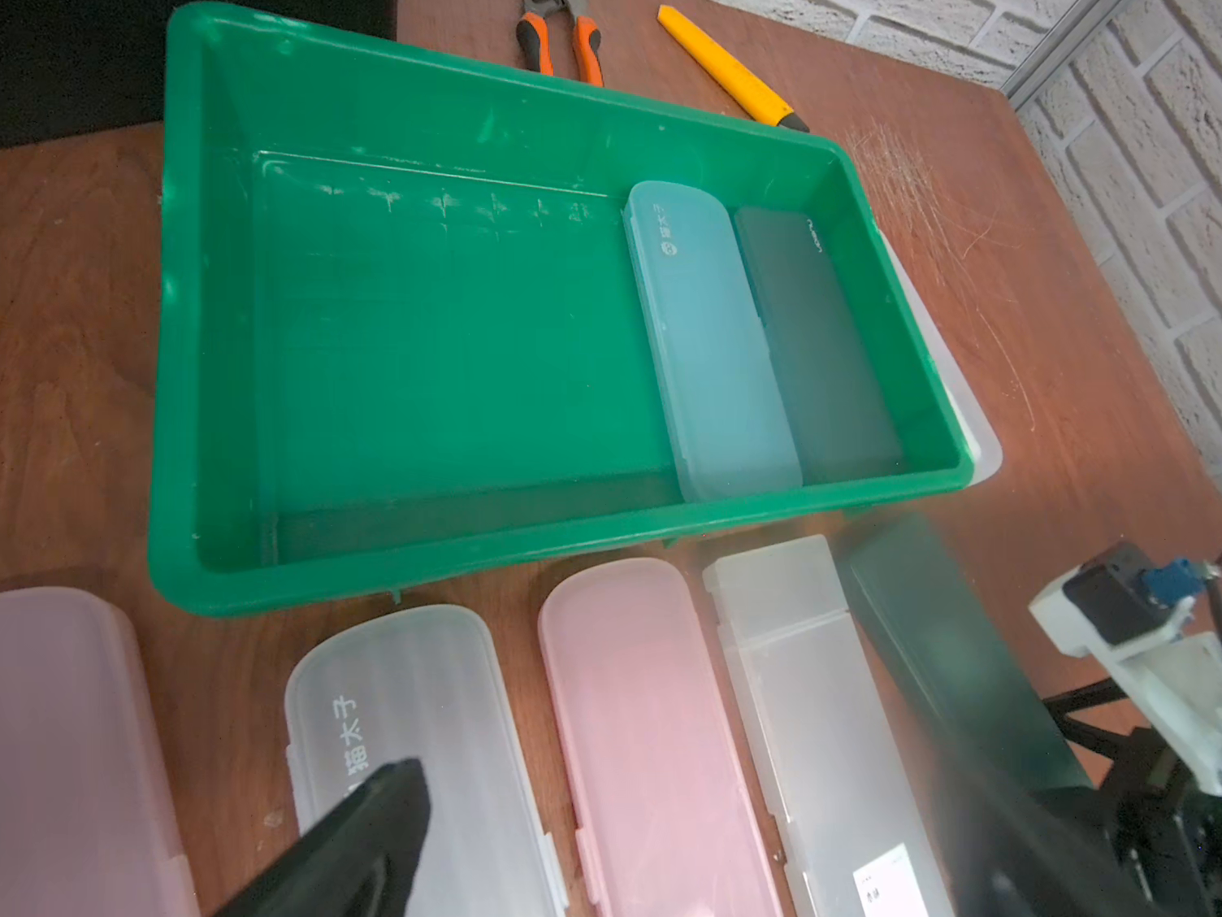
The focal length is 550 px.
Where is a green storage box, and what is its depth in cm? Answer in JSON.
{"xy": [412, 413], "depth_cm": 26.1}
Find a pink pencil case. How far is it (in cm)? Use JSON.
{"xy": [677, 873], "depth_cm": 22.9}
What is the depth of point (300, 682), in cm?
20.0
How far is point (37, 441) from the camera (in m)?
0.208
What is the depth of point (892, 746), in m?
0.284
